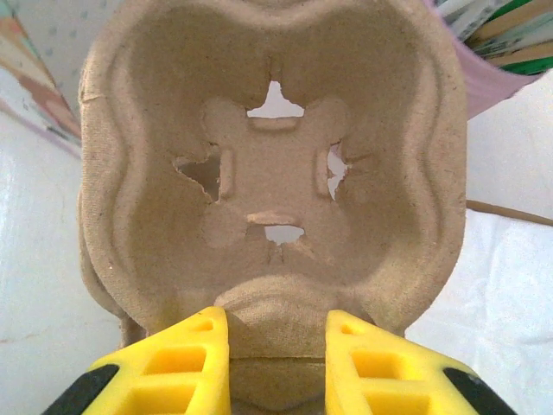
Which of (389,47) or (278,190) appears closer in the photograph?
(389,47)

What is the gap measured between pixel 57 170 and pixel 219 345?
24.7 centimetres

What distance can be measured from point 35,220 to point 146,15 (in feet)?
0.711

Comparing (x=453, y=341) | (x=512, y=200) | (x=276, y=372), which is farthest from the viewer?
(x=512, y=200)

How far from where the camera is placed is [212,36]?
0.100 meters

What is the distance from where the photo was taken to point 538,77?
185 mm

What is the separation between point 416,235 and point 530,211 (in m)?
0.371

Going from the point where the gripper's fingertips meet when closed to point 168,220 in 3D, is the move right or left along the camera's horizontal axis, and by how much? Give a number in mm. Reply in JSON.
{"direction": "left", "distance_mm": 34}

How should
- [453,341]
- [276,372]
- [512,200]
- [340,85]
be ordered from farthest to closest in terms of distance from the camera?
1. [512,200]
2. [453,341]
3. [340,85]
4. [276,372]

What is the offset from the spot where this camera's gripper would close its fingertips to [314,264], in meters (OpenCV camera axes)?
(0.012, -0.015, 0.016)

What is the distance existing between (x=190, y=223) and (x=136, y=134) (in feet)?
0.118

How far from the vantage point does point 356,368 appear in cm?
6.9

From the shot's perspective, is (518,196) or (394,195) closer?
(394,195)

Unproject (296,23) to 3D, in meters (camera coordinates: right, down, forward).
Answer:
(0.006, -0.052, 0.095)

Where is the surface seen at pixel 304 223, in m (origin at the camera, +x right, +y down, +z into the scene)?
(0.011, 0.006, 0.127)

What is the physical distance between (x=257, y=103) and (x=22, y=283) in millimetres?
220

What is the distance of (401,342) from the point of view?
73 mm

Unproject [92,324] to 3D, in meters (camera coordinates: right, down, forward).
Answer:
(-0.129, 0.083, 0.239)

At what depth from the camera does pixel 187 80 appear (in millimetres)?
112

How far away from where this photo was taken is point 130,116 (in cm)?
9.2

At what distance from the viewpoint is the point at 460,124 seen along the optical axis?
9.1cm

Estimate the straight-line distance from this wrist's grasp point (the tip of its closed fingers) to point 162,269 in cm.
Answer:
3.8

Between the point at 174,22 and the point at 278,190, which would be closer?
the point at 174,22

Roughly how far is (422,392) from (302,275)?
0.158 ft

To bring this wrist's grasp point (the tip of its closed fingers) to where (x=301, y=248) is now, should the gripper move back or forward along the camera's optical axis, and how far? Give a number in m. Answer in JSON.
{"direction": "forward", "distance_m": 0.027}

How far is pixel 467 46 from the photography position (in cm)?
18.6

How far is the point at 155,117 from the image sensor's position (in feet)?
0.330
